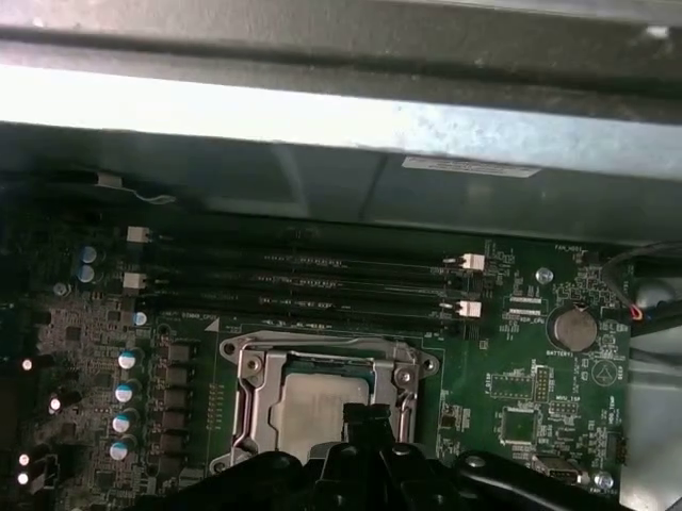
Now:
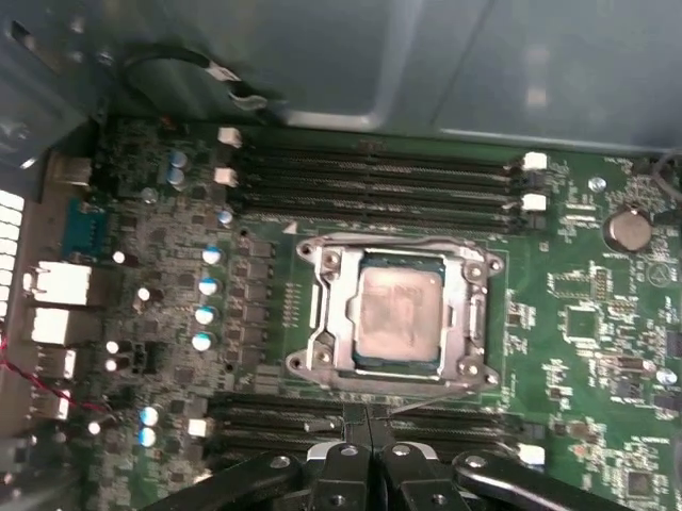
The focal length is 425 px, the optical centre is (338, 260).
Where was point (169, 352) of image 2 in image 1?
[89, 456]
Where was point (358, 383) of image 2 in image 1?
hidden
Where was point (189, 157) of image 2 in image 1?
[101, 249]
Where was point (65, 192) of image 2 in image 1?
out of view
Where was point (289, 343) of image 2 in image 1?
[212, 447]
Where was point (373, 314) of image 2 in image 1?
[297, 422]
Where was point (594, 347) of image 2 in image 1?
[530, 450]
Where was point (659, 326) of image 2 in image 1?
[600, 427]
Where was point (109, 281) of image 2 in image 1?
[18, 389]
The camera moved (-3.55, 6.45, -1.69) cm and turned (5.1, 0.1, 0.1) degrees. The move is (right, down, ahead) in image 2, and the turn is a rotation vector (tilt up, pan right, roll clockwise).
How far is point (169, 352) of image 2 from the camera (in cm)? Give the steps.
Same point in image 1: (89, 456)
Lens distortion: small
Without the rotation = (89, 456) rotated by (-5.1, -0.1, -0.1) degrees = (77, 505)
Parallax in y = 505 - 352 = 153 px
Pixels from centre = 505 - 260 = 245 px
Depth = (focal length · move down - pixels from centre · move ahead) / parallax = (425 · 6.45 - 245 · (-1.69)) / 153 = (2741.25 - (-414.05)) / 153 = 3155.3 / 153 = 20.6 cm
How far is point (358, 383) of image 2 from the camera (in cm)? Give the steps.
Same point in image 1: hidden, so can't triangulate
Estimated depth ≈ 20.2 cm
